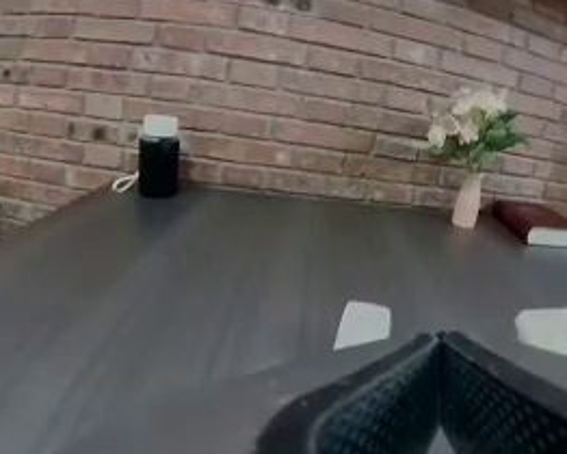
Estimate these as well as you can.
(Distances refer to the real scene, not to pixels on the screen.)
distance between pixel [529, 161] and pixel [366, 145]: 47.2cm
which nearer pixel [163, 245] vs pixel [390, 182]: pixel [163, 245]
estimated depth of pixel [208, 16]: 69.3cm
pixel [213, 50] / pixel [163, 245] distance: 45.6cm
